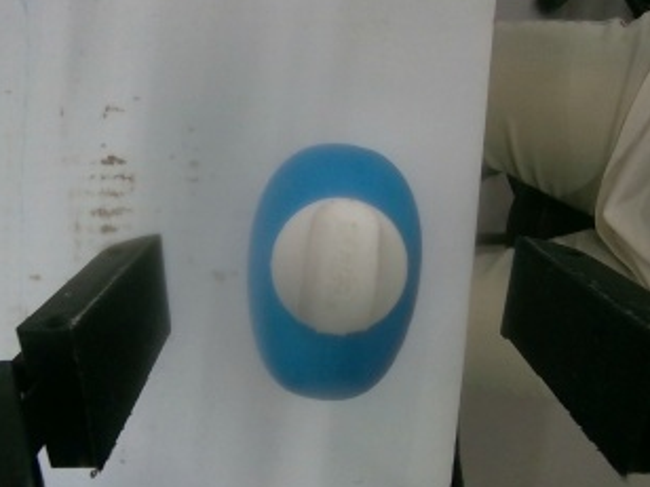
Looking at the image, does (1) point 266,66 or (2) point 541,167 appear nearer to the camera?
(1) point 266,66

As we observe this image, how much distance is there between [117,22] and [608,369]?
1.069 feet

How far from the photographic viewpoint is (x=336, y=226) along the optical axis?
101 millimetres

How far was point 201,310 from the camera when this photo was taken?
0.979ft

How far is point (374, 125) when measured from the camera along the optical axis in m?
0.30

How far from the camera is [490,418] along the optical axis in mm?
961

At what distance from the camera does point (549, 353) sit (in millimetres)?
91

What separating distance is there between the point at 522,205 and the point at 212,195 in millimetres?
409

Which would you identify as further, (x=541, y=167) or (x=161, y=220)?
(x=541, y=167)

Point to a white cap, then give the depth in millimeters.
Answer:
(340,266), 102 millimeters

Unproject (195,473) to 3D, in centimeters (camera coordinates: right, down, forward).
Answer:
(-8.8, 15.6, 30.2)

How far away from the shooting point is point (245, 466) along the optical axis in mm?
303

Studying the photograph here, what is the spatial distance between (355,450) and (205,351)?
119mm

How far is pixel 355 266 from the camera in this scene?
0.10 m

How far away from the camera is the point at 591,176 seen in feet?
1.47

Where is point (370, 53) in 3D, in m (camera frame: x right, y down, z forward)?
(0.028, -0.121, 0.295)

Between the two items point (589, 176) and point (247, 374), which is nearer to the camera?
point (247, 374)

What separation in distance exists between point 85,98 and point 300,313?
26.2 centimetres
